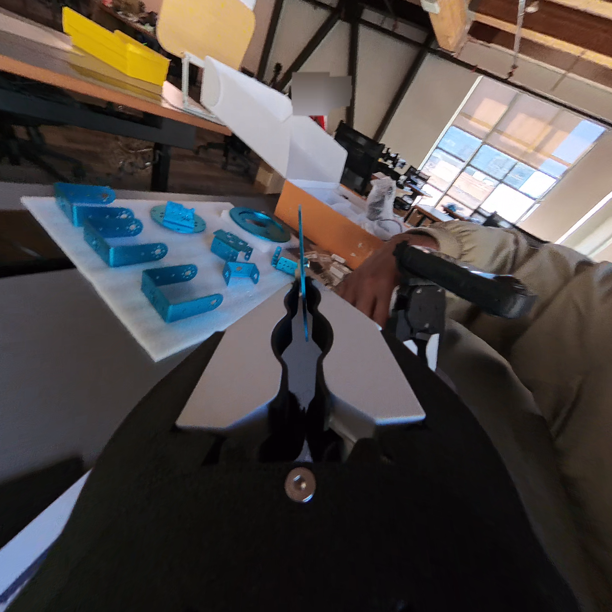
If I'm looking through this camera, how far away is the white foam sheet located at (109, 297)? Around 254 mm.
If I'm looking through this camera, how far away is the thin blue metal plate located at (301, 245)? Around 135 mm.
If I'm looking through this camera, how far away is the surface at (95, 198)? Around 343 mm.
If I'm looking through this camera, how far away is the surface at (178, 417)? Around 65 mm.
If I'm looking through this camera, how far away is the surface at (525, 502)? Around 294 mm.
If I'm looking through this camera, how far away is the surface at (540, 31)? Around 3687 mm.
